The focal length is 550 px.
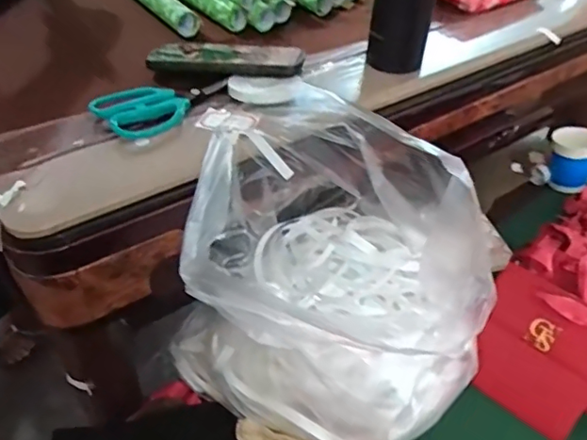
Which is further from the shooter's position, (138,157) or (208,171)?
(138,157)

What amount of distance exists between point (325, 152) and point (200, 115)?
5.03 inches

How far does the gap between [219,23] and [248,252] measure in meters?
0.345

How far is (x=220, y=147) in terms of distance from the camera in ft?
1.560

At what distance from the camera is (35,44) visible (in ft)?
2.190

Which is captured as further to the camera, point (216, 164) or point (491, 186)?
point (491, 186)

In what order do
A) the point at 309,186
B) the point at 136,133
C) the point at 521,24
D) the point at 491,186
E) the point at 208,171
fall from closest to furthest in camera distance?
the point at 208,171
the point at 136,133
the point at 309,186
the point at 521,24
the point at 491,186

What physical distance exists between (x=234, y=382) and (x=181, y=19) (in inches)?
16.57

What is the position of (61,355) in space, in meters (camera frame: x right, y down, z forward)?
(-0.527, 0.308, 1.211)

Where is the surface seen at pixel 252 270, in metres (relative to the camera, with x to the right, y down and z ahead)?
(-0.035, 0.043, 0.455)

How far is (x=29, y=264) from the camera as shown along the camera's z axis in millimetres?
429

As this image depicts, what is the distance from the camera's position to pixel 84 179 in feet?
1.525

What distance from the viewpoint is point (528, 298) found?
2.010 ft

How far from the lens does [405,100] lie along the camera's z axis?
59.3cm

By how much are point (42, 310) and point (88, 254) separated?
2.93 inches

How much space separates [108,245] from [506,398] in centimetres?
43.3

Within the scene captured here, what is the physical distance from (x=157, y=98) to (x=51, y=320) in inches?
8.88

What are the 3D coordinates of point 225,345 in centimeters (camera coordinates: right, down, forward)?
(-6.2, 11.4, 49.3)

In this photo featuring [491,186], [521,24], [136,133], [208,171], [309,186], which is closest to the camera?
[208,171]

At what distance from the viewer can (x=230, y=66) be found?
0.555m

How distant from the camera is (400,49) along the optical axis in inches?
23.39

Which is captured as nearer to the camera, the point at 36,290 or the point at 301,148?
the point at 36,290

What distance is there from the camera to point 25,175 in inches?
17.64
